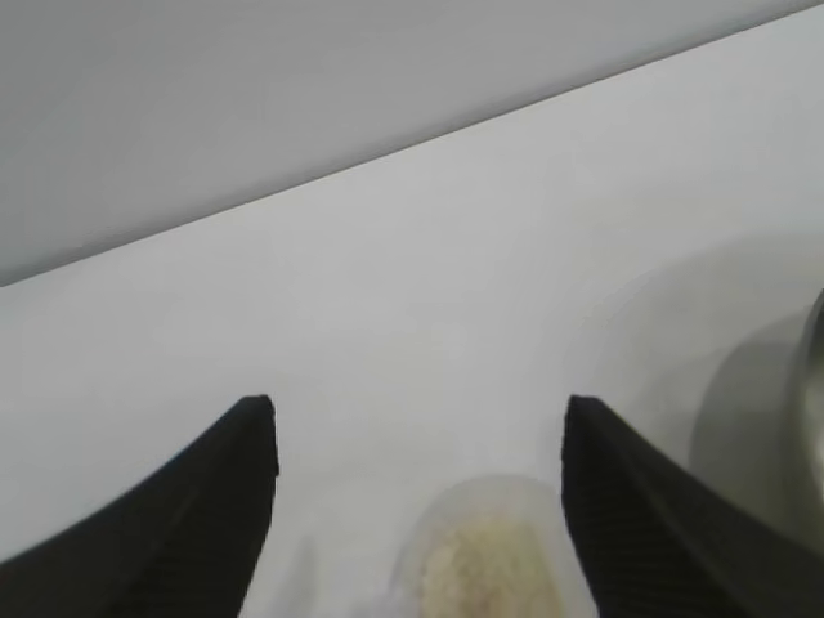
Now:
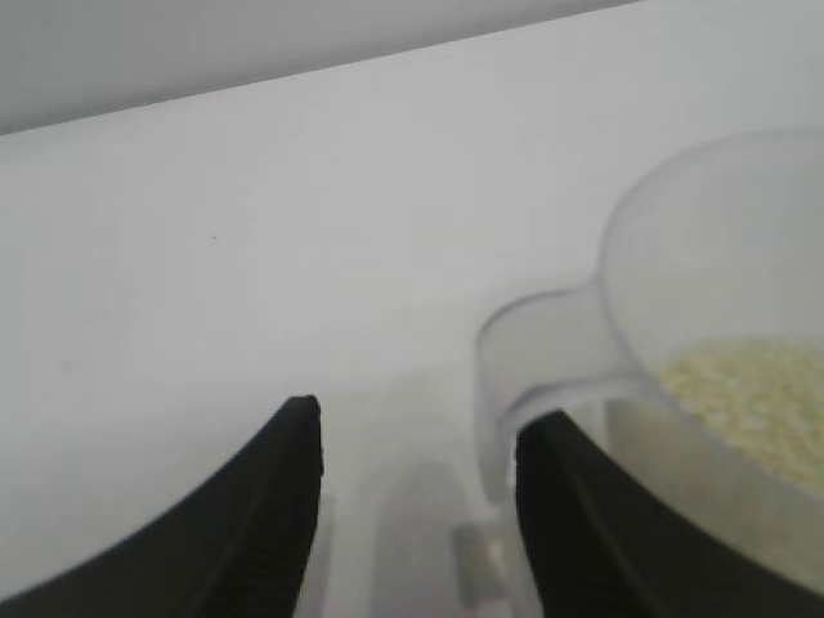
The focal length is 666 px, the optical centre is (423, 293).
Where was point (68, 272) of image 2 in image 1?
[43, 467]
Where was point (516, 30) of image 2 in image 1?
[358, 166]
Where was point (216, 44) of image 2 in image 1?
[105, 207]
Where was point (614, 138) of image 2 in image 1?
[432, 302]
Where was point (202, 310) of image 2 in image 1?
hidden
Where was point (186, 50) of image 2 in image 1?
[78, 215]
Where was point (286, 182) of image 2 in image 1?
[194, 359]
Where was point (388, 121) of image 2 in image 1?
[264, 285]
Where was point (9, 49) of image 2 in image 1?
out of view
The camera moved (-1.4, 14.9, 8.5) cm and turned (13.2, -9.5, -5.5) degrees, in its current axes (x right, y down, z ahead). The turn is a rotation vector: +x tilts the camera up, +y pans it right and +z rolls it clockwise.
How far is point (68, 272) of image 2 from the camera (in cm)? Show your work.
Same point in image 1: (43, 467)
Lens distortion: small
Without the rotation = (43, 467) rotated by (-13.2, 9.5, 5.5) degrees = (132, 589)
Parallax in y = 589 - 272 = 317 px
Pixels from centre = 589 - 293 = 296 px
Depth = (focal length * move down - pixels from centre * move ahead) / parallax = (666 * 14.9 - 296 * 8.5) / 317 = (9923.4 - 2516) / 317 = 7407.4 / 317 = 23.4 cm
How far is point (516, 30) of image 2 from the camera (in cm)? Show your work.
Same point in image 1: (358, 166)
Lens distortion: small
Without the rotation = (358, 166) rotated by (-13.2, 9.5, 5.5) degrees = (474, 321)
Parallax in y = 321 - 30 = 291 px
Pixels from centre = 321 - 293 = 28 px
Depth = (focal length * move down - pixels from centre * move ahead) / parallax = (666 * 14.9 - 28 * 8.5) / 291 = (9923.4 - 238) / 291 = 9685.4 / 291 = 33.3 cm
